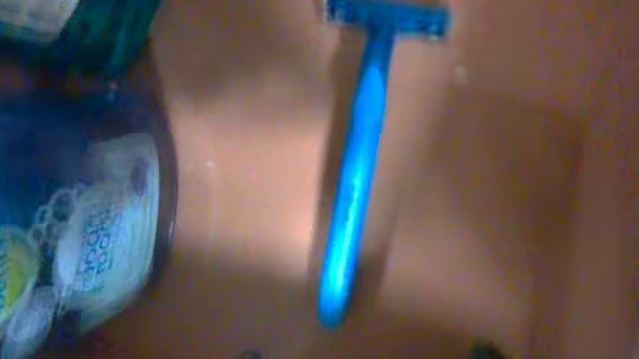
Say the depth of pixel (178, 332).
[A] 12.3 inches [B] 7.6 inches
B
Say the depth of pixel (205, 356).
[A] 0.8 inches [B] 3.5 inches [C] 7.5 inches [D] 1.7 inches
C
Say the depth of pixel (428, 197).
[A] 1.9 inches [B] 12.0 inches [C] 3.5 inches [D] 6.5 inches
D
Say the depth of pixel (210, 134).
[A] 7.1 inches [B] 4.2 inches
A
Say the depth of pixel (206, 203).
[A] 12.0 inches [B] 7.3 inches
B
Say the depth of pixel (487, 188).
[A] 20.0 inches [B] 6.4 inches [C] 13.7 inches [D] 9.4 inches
B
